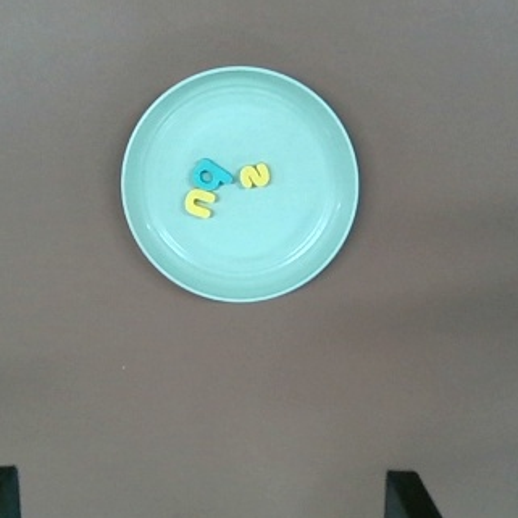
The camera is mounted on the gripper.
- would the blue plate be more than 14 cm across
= yes
